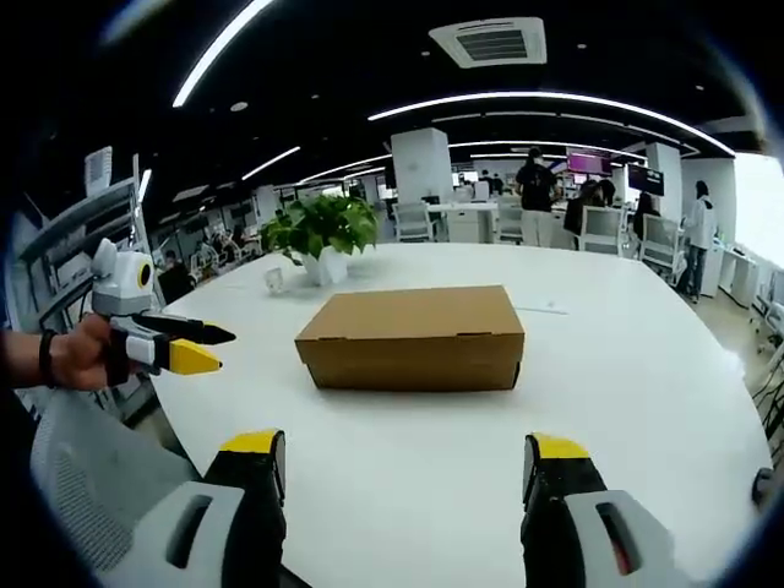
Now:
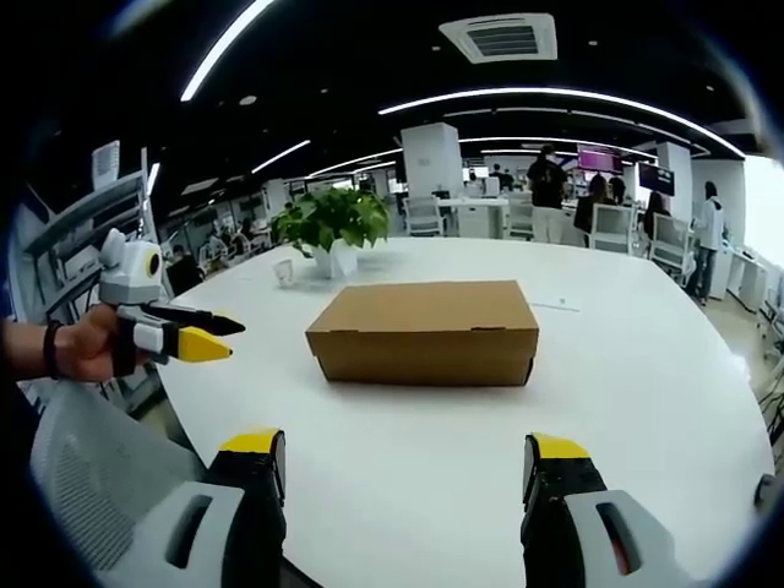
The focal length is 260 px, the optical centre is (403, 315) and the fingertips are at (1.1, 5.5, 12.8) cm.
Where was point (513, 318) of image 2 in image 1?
[499, 322]
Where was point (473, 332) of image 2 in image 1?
[459, 337]
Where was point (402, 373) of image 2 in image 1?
[392, 379]
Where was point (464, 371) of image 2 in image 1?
[453, 376]
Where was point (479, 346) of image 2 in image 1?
[466, 351]
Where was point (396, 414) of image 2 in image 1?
[387, 420]
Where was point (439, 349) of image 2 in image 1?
[426, 355]
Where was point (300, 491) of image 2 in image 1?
[297, 496]
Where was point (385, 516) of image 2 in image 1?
[379, 519]
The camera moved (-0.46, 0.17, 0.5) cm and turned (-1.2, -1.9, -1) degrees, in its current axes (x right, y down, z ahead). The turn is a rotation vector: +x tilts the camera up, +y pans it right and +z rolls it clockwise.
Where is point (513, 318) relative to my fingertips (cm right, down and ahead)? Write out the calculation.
In image 1: (499, 322)
Lens distortion: small
With the camera's turn undone = (499, 322) rotated by (1.2, 1.9, 1) degrees = (509, 318)
Shift in x = 509 - 513 = -4 px, too small to triangulate
Estimated depth ≈ 29.3 cm
Right of the camera ≈ 13.2 cm
Down from the camera ≈ 0.4 cm
Offset = (right, down, depth) - fingertips = (13.2, 0.4, 29.3) - (1.1, 5.5, 12.8) = (12.1, -5.1, 16.5) cm
Between the fingers? no
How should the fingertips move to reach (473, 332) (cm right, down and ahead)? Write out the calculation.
In image 1: (459, 337)
Lens distortion: small
With the camera's turn undone = (459, 337) rotated by (1.2, 1.9, 1) degrees = (468, 333)
Shift in x = 468 - 473 = -5 px, too small to triangulate
Estimated depth ≈ 28.7 cm
Right of the camera ≈ 7.9 cm
Down from the camera ≈ 2.0 cm
Offset = (right, down, depth) - fingertips = (7.9, 2.0, 28.7) - (1.1, 5.5, 12.8) = (6.8, -3.5, 15.9) cm
Between the fingers? no
